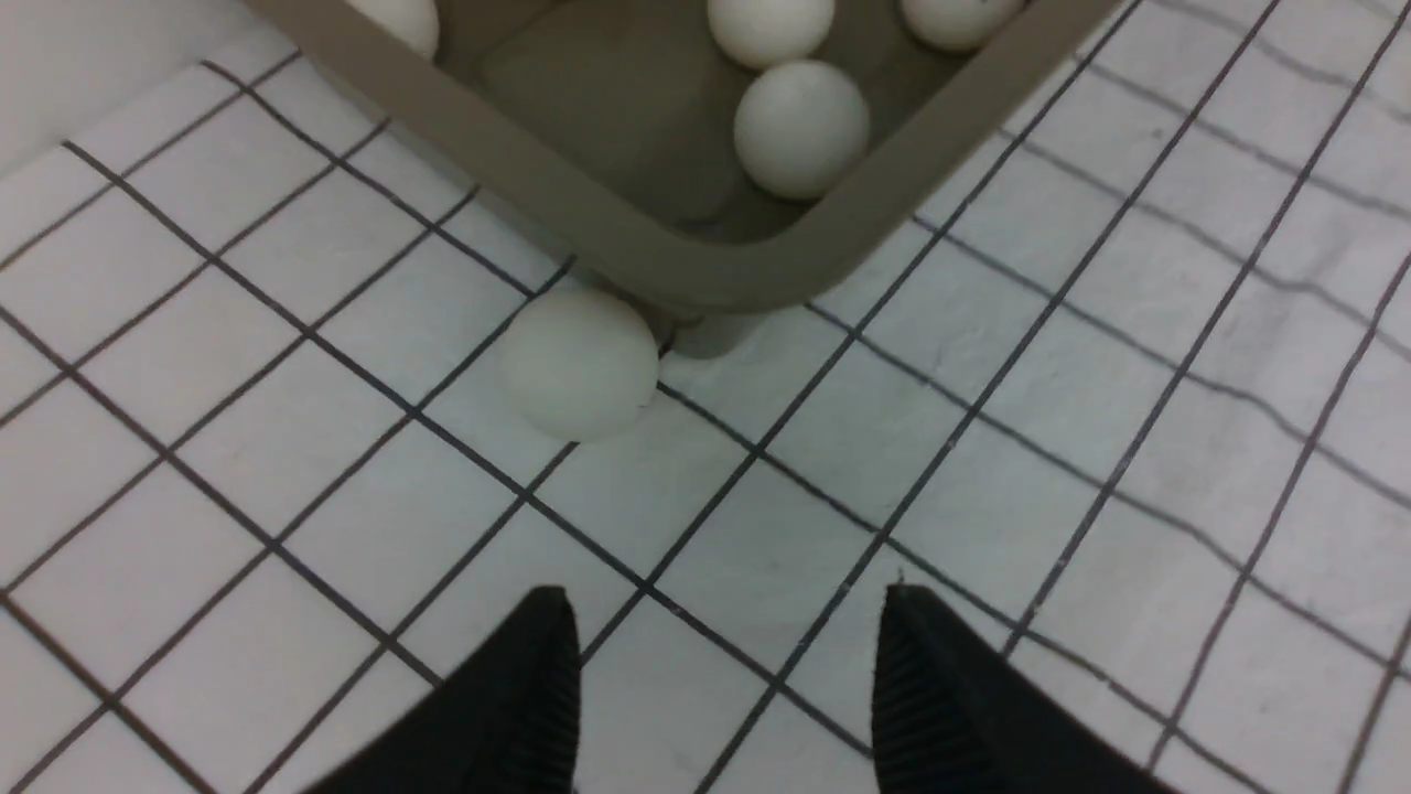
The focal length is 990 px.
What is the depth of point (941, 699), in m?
0.092
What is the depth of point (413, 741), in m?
0.082
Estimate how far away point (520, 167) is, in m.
0.198
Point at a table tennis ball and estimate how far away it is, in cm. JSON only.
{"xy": [800, 117], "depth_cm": 28.2}
